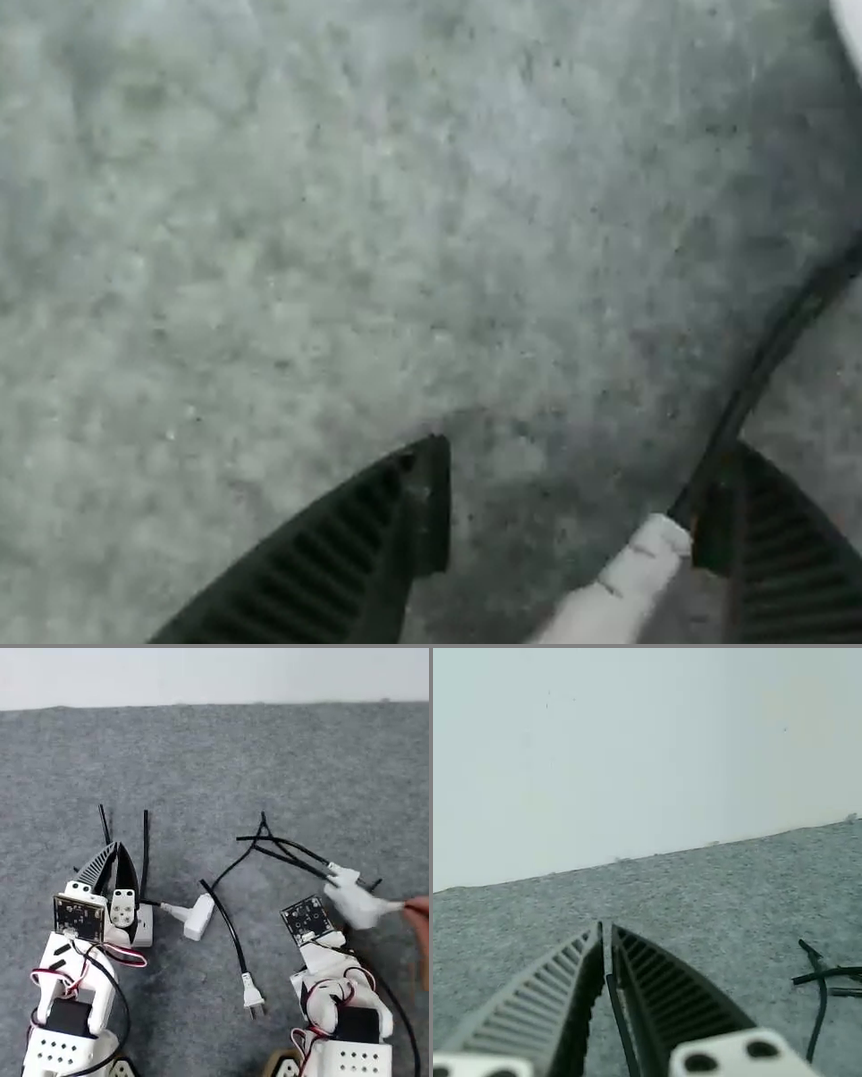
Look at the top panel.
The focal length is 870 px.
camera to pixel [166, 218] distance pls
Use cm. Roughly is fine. Maybe 13 centimeters.
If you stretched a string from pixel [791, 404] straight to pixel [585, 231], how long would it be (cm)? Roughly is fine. It's about 5 centimeters.
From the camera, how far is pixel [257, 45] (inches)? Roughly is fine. Around 5 inches.
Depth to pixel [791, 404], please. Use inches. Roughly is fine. 6 inches from the camera.
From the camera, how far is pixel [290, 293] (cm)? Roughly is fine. About 13 centimeters from the camera.
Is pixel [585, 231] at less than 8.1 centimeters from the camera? no
